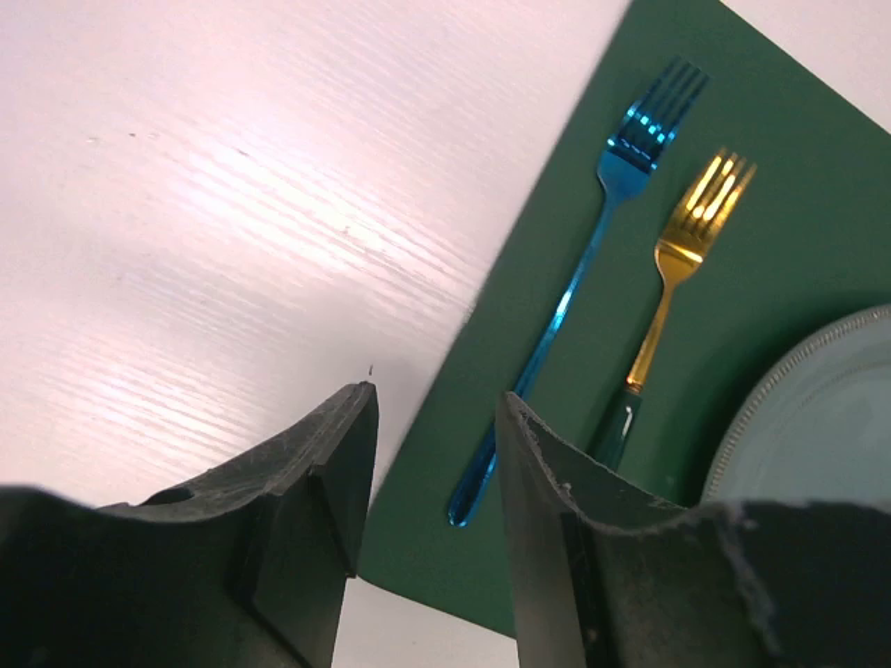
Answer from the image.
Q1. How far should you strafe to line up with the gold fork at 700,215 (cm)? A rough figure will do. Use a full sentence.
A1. The lateral offset of the gold fork at 700,215 from the gripper fingertips is 11 cm right.

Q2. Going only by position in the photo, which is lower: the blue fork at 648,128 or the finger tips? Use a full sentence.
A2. In the photo, the finger tips appear lower than the blue fork at 648,128.

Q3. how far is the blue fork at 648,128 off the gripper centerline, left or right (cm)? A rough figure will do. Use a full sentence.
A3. Lining my fingers up with the blue fork at 648,128 takes a sideways move of 9 cm right.

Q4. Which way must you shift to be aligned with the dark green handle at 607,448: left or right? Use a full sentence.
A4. The dark green handle at 607,448 lies to the gripper's right.

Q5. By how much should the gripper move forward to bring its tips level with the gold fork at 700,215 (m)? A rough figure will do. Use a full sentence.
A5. Looking down the gripper's axis, the fingertips are behind the gold fork at 700,215 by 0.12 m.

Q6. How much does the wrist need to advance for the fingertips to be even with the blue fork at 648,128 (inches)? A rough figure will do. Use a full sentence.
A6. Measured along the approach axis, the fingertips are short of the blue fork at 648,128 by 5 in.

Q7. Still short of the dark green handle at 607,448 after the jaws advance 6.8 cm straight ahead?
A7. no

